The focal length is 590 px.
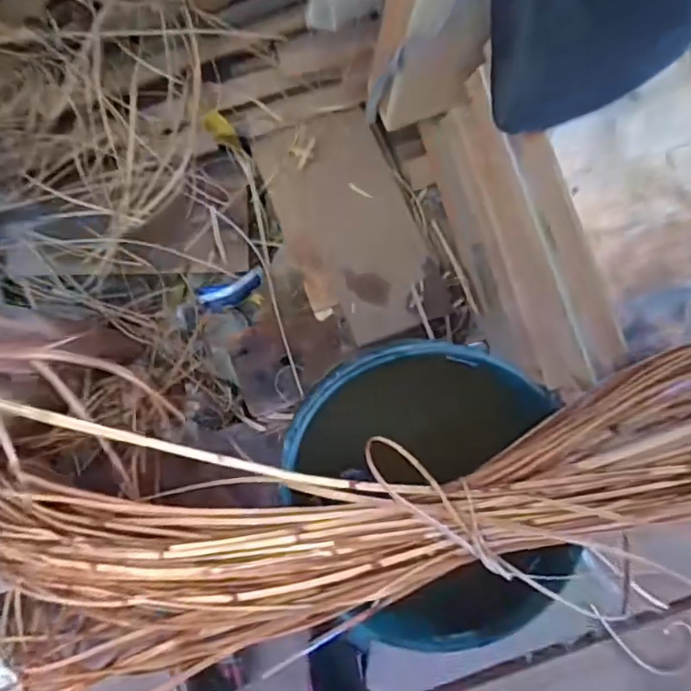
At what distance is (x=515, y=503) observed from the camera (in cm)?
52.9

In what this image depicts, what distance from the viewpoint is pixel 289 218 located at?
0.969 meters

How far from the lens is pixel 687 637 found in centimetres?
100.3

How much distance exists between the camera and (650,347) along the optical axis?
623 mm

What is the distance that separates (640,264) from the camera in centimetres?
62.0

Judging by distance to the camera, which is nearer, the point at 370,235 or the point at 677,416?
the point at 677,416

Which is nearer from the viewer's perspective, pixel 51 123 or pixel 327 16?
pixel 327 16

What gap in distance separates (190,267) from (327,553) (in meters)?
0.592

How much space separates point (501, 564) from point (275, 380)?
1.523 ft

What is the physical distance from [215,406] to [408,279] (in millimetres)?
390

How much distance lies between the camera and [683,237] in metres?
0.617

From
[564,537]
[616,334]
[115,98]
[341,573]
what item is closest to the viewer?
[564,537]

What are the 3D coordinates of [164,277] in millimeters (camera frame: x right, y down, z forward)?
(-318, -120, 1001)

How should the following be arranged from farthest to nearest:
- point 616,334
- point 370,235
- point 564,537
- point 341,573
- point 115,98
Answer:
point 370,235 → point 115,98 → point 616,334 → point 341,573 → point 564,537

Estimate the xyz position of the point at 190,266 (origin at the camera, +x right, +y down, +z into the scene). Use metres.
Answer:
(-0.266, -0.136, 0.981)

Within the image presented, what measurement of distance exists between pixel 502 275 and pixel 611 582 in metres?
0.517

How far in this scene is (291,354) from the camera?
918 millimetres

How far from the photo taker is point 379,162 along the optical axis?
35.98 inches

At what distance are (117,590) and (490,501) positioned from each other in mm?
405

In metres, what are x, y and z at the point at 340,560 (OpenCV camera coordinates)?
(-0.007, 0.192, 0.554)

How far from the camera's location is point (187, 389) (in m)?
1.020

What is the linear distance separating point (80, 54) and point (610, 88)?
23.59 inches

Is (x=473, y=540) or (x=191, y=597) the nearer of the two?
(x=473, y=540)
